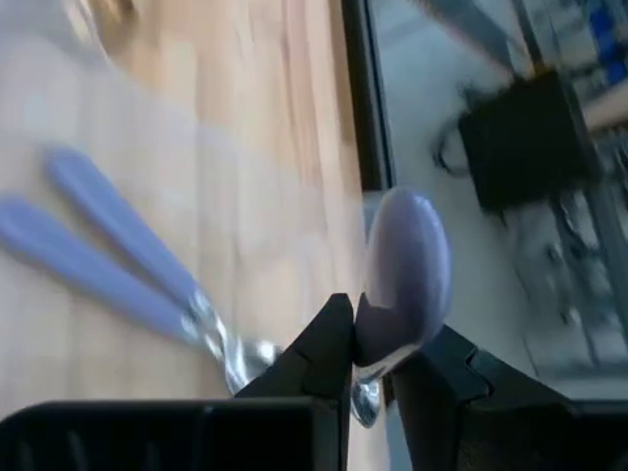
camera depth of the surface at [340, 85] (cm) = 34.2
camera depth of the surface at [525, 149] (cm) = 196.4
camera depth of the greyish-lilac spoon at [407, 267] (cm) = 6.4
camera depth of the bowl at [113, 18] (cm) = 20.5
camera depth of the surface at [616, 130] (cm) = 228.9
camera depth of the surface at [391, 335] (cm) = 7.0
